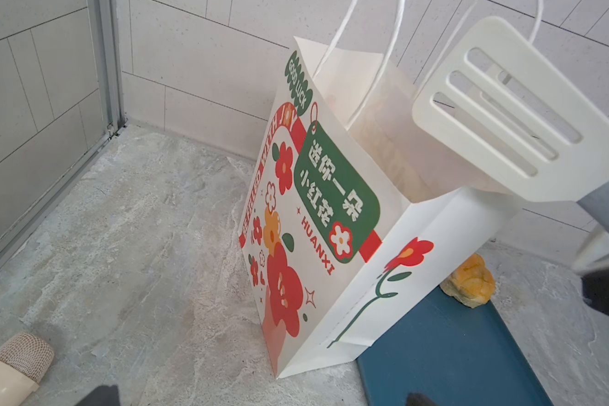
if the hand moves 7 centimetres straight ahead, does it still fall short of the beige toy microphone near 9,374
yes

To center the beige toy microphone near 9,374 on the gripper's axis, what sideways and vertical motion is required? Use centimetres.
left by 22.4; down by 14.8

